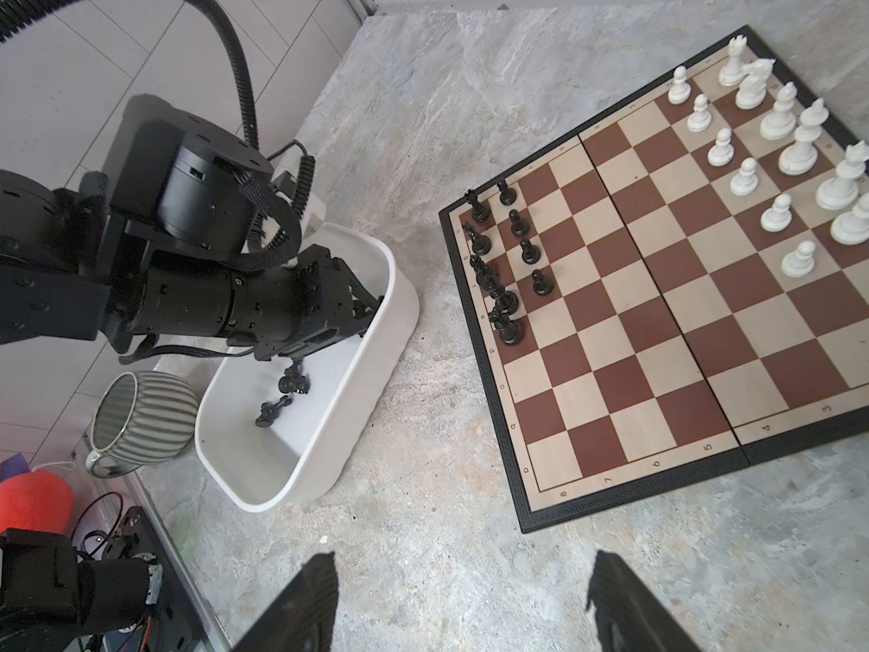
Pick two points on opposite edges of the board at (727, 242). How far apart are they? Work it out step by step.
Real size ≈ 25.8 cm
Opposite edges: (685, 102), (790, 452)
Size in the image = √((790 − 685)² + (452 − 102)²) = 365 px
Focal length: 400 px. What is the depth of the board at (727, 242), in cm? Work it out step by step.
Depth = focal length × real size / size in the image = 400 × 25.8 / 365 = 28.3 cm
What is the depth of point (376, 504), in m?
0.354
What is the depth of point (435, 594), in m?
0.308
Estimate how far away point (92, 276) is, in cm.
20.2
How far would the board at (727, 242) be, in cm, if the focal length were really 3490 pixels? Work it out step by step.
Depth = focal length × real size / size in the image = 3490 × 25.8 / 365 = 246.7 cm
